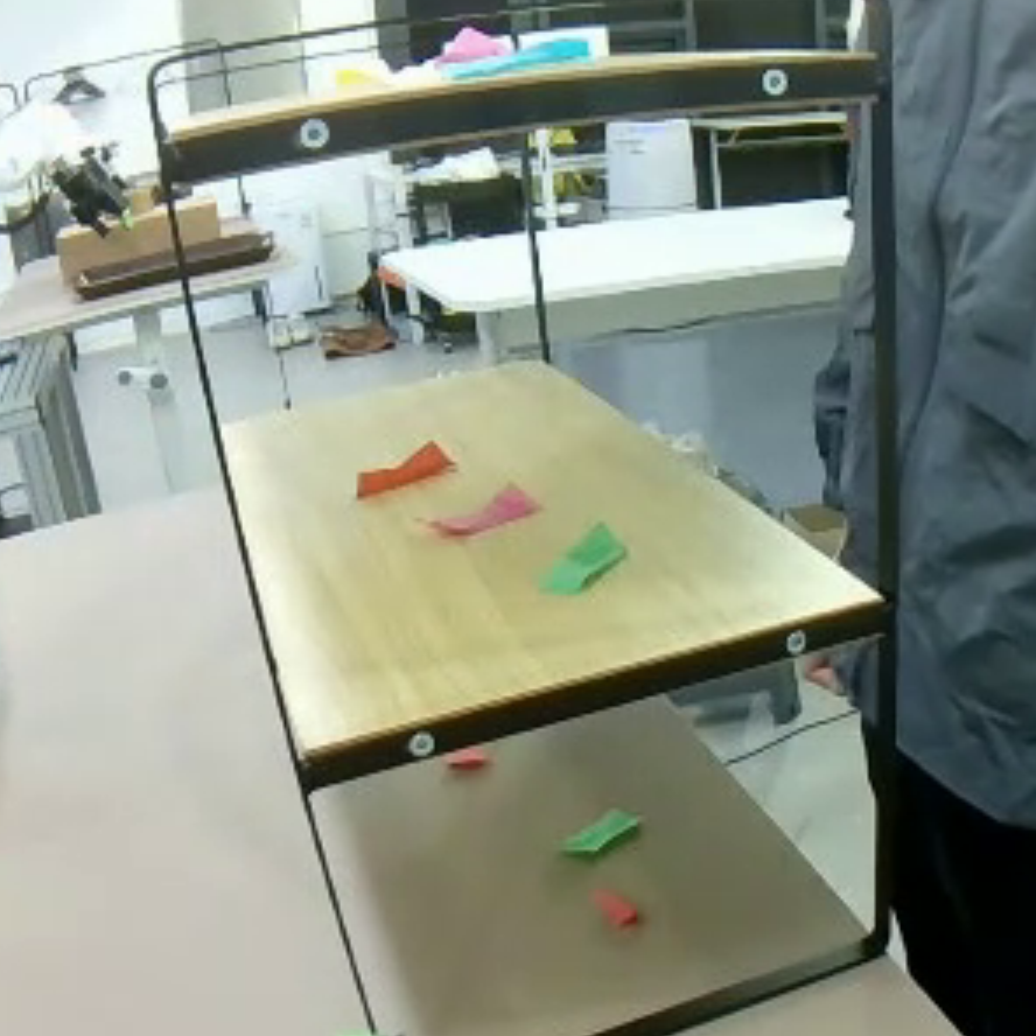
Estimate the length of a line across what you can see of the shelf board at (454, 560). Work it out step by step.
Real span: about 19.9 cm
Edges: (260, 609), (728, 491)
Apparent span = sqrt((728 - 260)^2 + (609 - 491)^2) = 483 px
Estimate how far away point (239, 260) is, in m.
2.194
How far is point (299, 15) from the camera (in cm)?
530.8
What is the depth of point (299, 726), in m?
0.383
